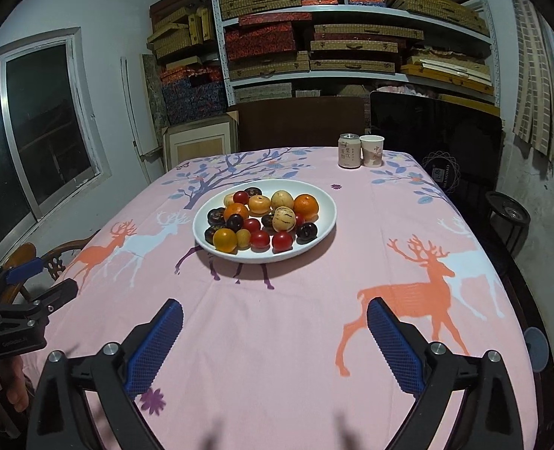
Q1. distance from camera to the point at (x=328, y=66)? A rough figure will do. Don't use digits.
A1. One hundred thirteen centimetres.

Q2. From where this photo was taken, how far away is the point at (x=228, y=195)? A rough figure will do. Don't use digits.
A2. Forty-six centimetres.

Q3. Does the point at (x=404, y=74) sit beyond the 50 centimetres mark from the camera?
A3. Yes.

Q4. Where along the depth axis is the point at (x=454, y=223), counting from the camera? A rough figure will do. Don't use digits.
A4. Thirty-five centimetres.

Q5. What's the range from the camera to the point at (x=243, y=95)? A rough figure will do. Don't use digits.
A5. One hundred thirty-nine centimetres.

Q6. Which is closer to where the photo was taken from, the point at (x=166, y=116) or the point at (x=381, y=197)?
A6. The point at (x=381, y=197).

